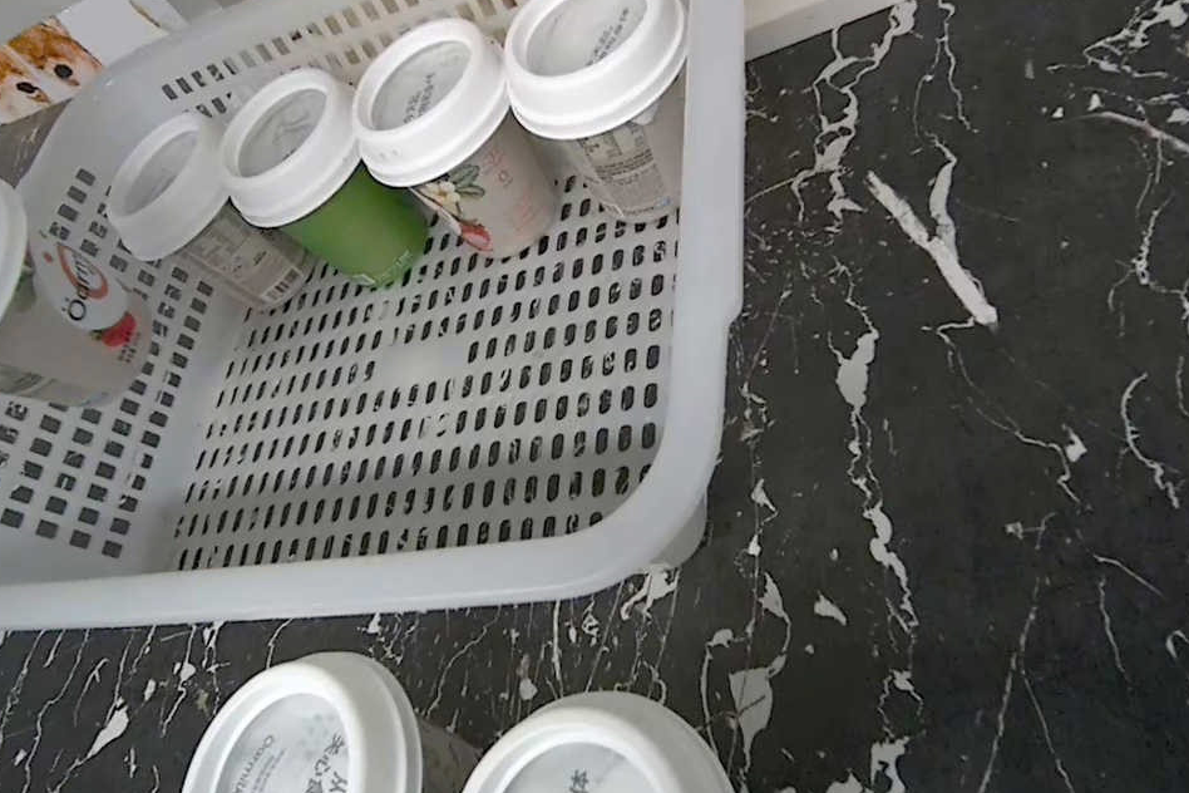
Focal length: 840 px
please estimate depth for the cup at (x=442, y=139)
A. 32.3 cm
B. 20.2 cm
A. 32.3 cm
How wide do my fingers need to spread to hold the cup at (x=442, y=139)?
A. 5.9 cm
B. 10.5 cm
A. 5.9 cm
What is the Euclidean distance between the basket at (x=450, y=437) and the cup at (x=442, y=139)?
A. 18.9 cm
B. 11.4 cm
C. 6.8 cm
B. 11.4 cm
